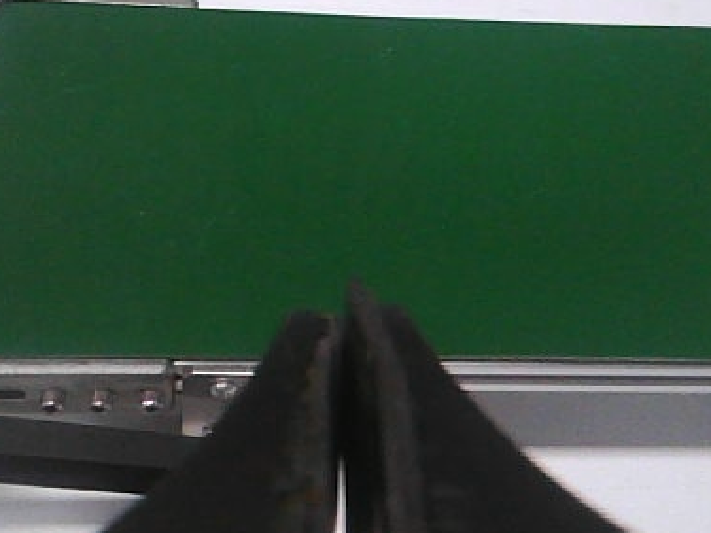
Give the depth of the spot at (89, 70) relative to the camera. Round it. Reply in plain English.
13 inches or so.

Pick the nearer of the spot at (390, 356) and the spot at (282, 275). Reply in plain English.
The spot at (390, 356) is closer.

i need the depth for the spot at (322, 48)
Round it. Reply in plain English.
About 14 inches.

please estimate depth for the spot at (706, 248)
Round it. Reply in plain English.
13 inches, roughly.

